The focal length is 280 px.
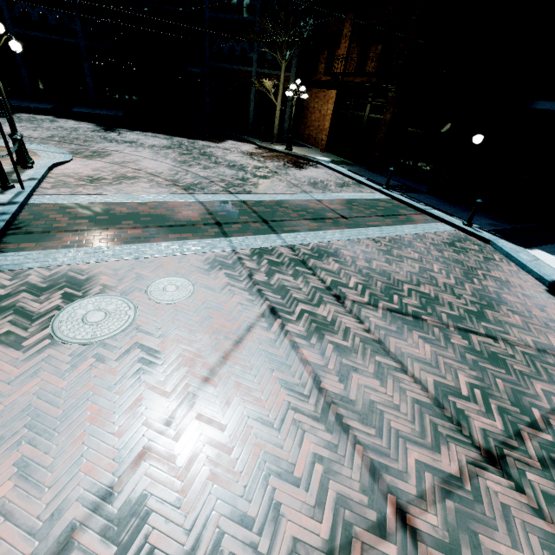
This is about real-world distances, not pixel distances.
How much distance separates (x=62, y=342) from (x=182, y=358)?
1512mm

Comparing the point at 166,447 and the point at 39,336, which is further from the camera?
the point at 39,336

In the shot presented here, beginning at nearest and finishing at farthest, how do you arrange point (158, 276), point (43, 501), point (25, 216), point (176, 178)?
point (43, 501), point (158, 276), point (25, 216), point (176, 178)

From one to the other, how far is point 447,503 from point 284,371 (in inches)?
78.3

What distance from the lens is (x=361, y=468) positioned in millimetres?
2719

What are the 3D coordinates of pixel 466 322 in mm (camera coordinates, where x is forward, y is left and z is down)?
(4961, -3372, 798)

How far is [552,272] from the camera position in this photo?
6.93 meters

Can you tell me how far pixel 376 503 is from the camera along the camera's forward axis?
2494 mm

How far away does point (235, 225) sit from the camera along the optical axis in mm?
7172

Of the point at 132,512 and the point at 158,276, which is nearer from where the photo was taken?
the point at 132,512

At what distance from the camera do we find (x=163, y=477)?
2449 mm

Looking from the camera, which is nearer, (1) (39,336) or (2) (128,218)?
(1) (39,336)

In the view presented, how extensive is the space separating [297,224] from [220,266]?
316 cm

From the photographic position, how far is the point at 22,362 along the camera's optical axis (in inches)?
125

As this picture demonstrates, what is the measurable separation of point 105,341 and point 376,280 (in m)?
4.88

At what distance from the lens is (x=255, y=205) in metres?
8.57

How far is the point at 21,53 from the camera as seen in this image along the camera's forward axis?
63.6 ft

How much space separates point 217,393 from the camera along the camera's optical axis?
3188 millimetres

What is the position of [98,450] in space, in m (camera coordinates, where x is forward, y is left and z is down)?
(2.55, 1.65, 1.59)

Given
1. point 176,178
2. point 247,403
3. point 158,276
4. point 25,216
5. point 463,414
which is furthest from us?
point 176,178

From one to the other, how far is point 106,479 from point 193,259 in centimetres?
377

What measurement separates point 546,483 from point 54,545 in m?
4.44

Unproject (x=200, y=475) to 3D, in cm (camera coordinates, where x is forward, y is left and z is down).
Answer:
(250, 69, 178)
